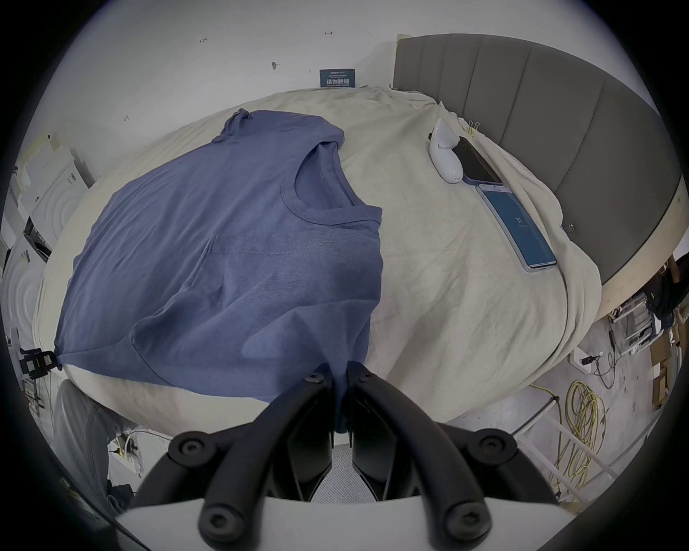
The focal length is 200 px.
Under 0.19 m from the camera, pixel [328, 373]?
Yes
Relative to the camera, is pixel [475, 327] nearer than pixel [300, 176]?
Yes
Check whether the distance from the camera to pixel [299, 142] exceeds 0.4 m.
No
Pixel [388, 100] — depth?
0.466 m
If you measured from the camera, would pixel [407, 188] or pixel [470, 231] be closer?
Pixel [470, 231]
distance pixel [470, 231] and pixel [328, 373]
0.206 m
